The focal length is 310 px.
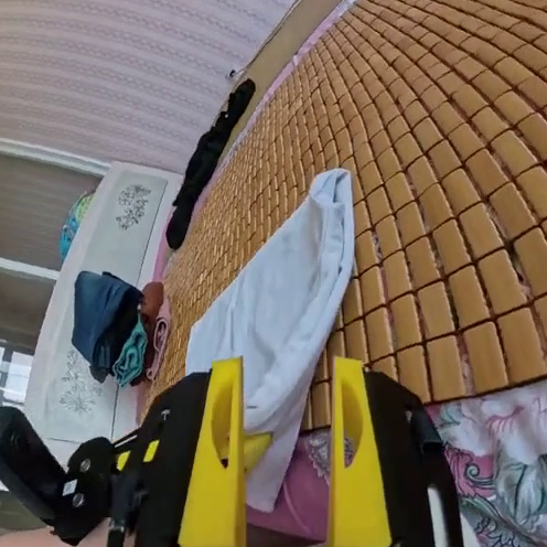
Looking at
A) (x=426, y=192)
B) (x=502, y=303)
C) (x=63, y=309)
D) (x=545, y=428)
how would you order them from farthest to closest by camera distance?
1. (x=63, y=309)
2. (x=426, y=192)
3. (x=502, y=303)
4. (x=545, y=428)

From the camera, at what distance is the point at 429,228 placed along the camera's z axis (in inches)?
8.47

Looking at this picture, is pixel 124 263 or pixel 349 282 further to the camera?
pixel 124 263

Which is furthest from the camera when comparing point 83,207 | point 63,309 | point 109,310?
point 83,207

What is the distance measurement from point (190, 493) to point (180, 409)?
1.16 inches

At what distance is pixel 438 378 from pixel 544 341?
0.068 m

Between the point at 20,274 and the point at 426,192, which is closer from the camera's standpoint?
the point at 426,192

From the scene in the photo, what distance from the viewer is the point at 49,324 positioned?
1259 millimetres

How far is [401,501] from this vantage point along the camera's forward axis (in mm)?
53

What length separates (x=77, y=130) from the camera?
5.913 ft

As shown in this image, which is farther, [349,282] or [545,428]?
[349,282]

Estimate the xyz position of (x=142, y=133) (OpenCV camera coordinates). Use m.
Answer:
(-0.843, -0.961, 1.911)

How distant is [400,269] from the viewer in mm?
225

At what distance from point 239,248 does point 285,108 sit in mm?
337

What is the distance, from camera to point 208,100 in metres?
1.787

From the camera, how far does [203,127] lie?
6.304 feet

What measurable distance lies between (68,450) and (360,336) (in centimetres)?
138.5

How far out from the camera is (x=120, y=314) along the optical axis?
0.879 meters

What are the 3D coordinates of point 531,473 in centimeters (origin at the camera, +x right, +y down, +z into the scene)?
(13.0, 8.8, 9.7)

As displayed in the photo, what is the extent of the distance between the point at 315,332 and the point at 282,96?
67.0 centimetres

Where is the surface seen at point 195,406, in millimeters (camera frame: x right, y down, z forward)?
(-24, 39, 85)

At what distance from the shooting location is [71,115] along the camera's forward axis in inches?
67.35

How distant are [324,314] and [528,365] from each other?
15.5 cm
